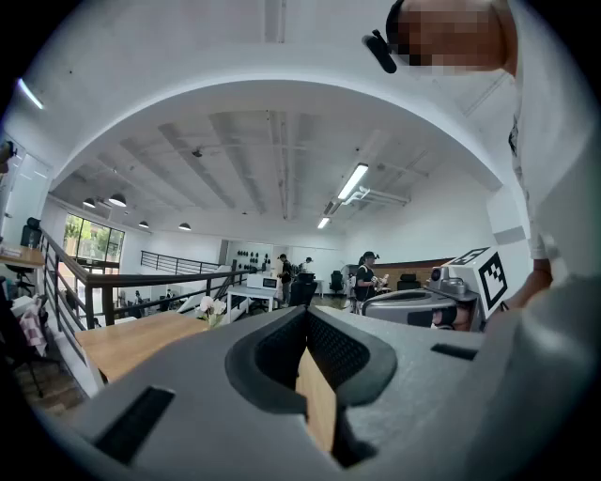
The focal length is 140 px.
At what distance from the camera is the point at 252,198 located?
4.849 meters

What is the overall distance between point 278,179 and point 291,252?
320.6 centimetres

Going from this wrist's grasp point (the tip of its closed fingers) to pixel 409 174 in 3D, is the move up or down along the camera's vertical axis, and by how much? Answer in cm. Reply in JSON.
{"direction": "up", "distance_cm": 142.0}

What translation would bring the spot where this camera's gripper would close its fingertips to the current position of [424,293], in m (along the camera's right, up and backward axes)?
(0.159, -0.021, -0.041)

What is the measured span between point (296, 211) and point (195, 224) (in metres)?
4.929

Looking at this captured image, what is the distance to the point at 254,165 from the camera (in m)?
3.315

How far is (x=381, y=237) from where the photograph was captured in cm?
378.0

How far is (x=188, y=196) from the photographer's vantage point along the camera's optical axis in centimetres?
471.6

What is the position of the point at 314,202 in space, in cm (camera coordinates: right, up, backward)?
(40.7, 126.3, -479.9)

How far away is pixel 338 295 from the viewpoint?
5750 mm

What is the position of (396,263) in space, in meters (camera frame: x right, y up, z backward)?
(2.301, -0.601, -3.063)

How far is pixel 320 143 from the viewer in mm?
2353

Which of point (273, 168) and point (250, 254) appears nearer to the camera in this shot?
point (273, 168)

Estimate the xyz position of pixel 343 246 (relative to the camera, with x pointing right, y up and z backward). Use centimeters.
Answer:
(183.8, -34.7, -622.4)

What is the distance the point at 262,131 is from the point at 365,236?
429.5 centimetres

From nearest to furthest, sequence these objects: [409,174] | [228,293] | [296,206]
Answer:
[228,293]
[409,174]
[296,206]

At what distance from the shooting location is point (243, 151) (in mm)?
2821

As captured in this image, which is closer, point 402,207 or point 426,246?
point 426,246

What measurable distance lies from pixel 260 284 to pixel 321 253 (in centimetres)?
383.9

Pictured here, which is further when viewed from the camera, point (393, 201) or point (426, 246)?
point (393, 201)

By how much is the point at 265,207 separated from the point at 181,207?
184.90 inches

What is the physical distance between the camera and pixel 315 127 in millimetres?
2030

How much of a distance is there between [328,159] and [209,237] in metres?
6.200

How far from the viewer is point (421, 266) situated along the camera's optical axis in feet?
7.537

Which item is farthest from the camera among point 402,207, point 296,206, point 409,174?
point 296,206

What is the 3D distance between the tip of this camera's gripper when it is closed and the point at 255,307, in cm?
368.5

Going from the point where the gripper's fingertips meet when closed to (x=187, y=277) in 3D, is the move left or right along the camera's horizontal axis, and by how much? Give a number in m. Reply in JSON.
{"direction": "left", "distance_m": 1.235}
